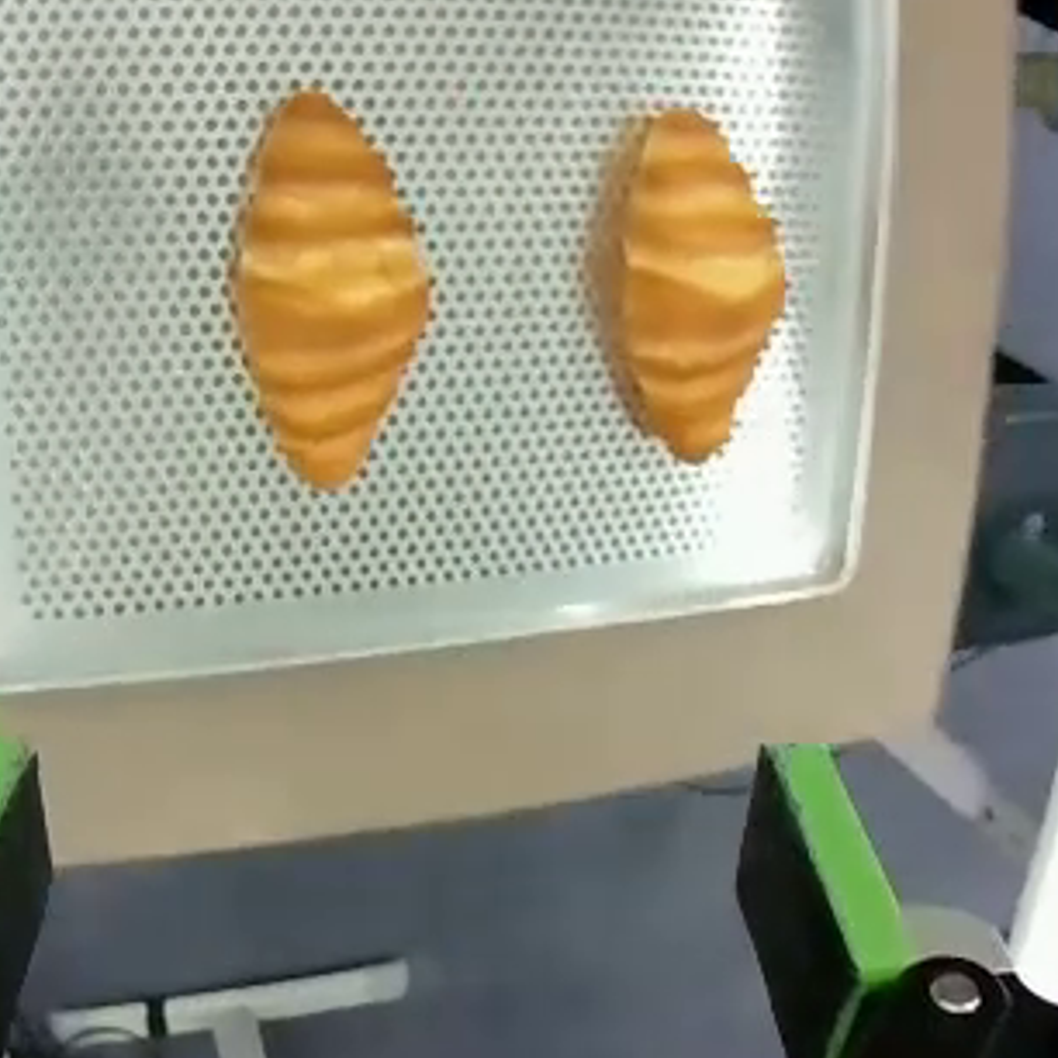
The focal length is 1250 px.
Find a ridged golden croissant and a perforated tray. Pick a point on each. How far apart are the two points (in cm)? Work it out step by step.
Ridged golden croissant: at (333, 271), depth ≈ 43.2 cm
Perforated tray: at (108, 36), depth ≈ 43.4 cm
Difference in the image plane ≈ 12.1 cm
Depth difference = 43.4 - 43.2 = 0.2 cm
Distance = √(difference in the image plane² + depth difference²) = √(12.1² + 0.2²) = 12.1 cm
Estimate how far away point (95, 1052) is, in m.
1.615
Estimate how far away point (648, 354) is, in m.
0.492
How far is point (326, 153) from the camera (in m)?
0.433
